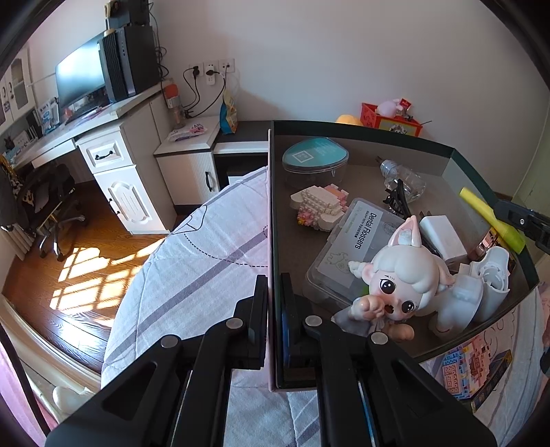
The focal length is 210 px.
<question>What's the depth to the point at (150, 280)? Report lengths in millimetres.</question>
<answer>~151 mm</answer>
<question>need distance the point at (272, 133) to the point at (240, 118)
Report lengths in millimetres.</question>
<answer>~1102 mm</answer>
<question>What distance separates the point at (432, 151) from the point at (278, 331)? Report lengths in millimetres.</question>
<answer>~310 mm</answer>
